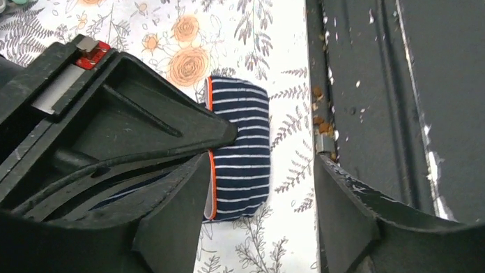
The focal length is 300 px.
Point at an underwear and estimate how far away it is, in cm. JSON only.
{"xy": [243, 146], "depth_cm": 19.4}
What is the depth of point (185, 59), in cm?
27.7
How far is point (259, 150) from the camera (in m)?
0.20
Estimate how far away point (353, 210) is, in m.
0.08
